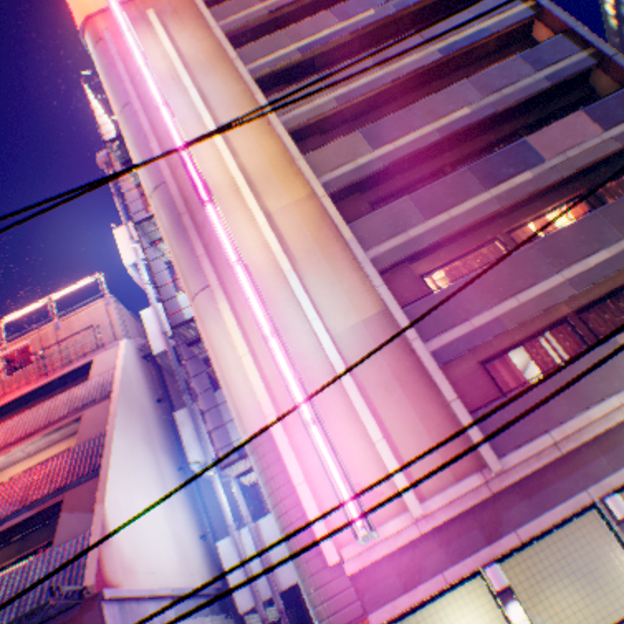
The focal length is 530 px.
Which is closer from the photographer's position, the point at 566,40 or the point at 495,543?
the point at 495,543

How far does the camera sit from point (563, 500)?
445 inches

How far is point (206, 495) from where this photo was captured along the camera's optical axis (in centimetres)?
2147

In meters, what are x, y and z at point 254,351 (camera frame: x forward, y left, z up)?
(14.09, 1.50, -0.98)

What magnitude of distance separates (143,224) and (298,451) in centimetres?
1170

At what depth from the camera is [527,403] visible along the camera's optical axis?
12.1m

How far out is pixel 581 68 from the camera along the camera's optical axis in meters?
16.2

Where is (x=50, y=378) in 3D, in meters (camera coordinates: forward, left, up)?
(21.18, 10.14, -2.47)

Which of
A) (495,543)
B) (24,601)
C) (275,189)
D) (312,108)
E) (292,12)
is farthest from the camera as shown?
(292,12)

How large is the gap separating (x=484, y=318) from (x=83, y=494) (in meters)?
11.3

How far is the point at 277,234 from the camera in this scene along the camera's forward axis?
1564cm

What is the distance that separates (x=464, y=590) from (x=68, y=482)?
1251cm

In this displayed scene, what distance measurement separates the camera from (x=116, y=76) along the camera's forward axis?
2032cm

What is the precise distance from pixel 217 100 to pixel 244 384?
10.8 meters

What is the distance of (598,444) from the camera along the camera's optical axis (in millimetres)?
11629

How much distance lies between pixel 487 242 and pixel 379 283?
419 centimetres

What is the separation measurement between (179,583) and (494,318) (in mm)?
11266

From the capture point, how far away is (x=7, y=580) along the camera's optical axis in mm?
12740

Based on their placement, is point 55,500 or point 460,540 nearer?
point 460,540

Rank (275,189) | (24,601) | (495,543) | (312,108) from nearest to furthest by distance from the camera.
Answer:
(495,543) → (24,601) → (275,189) → (312,108)

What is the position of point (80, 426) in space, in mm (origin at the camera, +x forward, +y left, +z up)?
(18713, 7901, -3822)

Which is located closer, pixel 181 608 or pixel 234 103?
pixel 181 608

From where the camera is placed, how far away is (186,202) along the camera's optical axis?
16819mm
